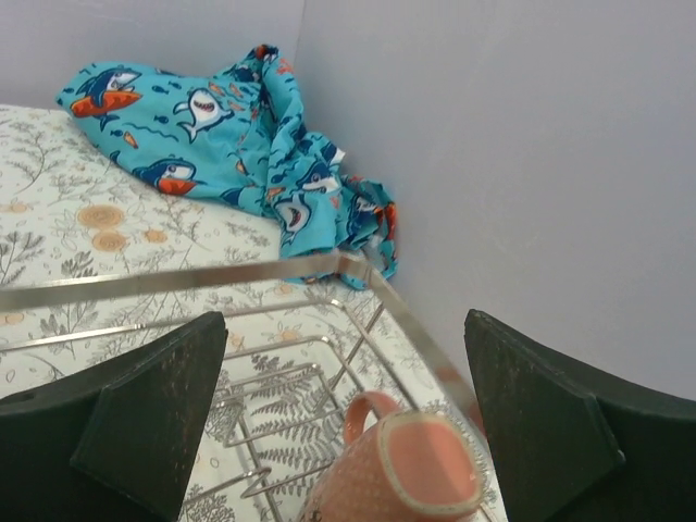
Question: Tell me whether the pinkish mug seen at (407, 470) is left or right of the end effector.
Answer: Right

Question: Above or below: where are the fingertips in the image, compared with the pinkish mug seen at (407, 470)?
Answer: Above

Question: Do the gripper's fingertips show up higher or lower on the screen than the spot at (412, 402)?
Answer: Higher

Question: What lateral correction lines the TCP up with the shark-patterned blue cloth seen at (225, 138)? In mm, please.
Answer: 144 millimeters to the left

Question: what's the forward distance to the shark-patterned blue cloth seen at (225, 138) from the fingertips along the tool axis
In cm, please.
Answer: 35.3 centimeters

